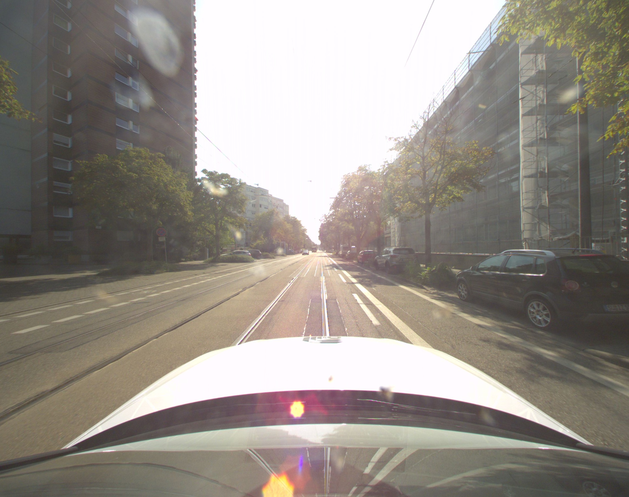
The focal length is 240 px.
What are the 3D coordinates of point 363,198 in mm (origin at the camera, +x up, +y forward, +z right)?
(4794, 23570, 4465)

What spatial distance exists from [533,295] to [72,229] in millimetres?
41047

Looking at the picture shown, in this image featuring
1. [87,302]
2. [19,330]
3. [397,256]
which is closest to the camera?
[19,330]

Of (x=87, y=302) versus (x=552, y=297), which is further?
(x=87, y=302)

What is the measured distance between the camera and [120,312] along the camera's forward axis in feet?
19.2

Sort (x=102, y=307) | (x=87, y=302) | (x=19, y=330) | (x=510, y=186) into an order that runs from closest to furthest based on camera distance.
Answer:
(x=19, y=330), (x=102, y=307), (x=87, y=302), (x=510, y=186)

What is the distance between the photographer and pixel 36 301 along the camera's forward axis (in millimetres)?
7587

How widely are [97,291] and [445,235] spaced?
33.6 meters

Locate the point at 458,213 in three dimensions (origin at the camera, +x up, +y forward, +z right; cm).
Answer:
(434, 3085, 1828)

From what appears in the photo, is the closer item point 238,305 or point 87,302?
point 238,305

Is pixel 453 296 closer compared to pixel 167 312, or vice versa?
pixel 167 312

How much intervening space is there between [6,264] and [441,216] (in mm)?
47782

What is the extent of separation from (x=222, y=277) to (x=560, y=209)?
19.2m

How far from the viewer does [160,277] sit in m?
13.6

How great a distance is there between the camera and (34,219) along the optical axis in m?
28.5

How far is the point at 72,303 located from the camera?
735cm

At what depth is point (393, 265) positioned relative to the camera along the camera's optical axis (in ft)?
46.5

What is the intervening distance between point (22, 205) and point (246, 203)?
31.7 meters

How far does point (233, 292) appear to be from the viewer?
330 inches

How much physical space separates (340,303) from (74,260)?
29780mm

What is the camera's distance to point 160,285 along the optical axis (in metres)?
10.7

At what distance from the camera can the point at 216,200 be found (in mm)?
24888

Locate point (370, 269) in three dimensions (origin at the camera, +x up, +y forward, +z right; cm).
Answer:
(-167, 1768, 387)
